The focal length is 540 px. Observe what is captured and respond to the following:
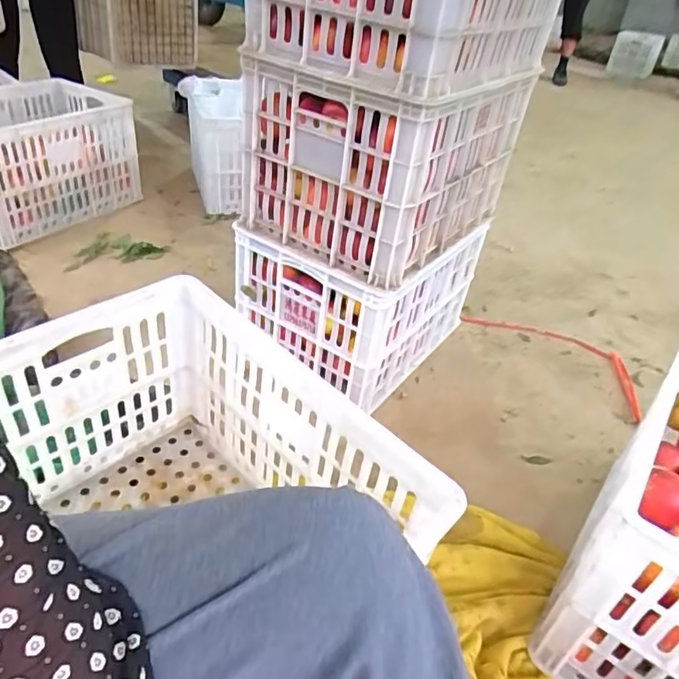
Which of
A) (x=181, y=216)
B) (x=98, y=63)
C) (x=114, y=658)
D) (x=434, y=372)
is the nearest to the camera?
(x=114, y=658)

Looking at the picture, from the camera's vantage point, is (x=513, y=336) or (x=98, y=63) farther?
(x=98, y=63)

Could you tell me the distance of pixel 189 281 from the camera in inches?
30.43

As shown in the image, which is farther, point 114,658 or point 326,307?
point 326,307

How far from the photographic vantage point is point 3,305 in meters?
1.167

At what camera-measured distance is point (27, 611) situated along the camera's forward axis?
0.802 ft

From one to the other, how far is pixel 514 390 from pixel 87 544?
3.346ft

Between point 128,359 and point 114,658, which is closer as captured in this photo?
point 114,658

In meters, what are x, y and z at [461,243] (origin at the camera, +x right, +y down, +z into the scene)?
(0.248, -0.195, 1.110)

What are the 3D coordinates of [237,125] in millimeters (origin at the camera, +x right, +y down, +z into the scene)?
(-309, -651, 1657)

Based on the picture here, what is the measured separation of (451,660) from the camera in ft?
1.302

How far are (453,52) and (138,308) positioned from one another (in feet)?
1.785

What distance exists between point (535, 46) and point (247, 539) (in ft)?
3.329

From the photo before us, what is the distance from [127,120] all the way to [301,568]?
159.8 centimetres

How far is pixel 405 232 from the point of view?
33.53 inches

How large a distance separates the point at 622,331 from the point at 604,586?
39.14 inches

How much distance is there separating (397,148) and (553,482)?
65.8 centimetres

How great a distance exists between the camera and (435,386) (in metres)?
1.194

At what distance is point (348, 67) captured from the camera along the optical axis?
78.5cm

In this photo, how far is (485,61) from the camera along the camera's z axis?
84.2cm

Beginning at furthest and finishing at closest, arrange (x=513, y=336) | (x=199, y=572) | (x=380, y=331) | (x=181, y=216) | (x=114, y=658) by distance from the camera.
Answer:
(x=181, y=216), (x=513, y=336), (x=380, y=331), (x=199, y=572), (x=114, y=658)

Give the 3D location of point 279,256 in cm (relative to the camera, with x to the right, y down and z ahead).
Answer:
(-10.9, -15.2, 99.2)

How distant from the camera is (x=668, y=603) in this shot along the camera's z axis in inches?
22.17
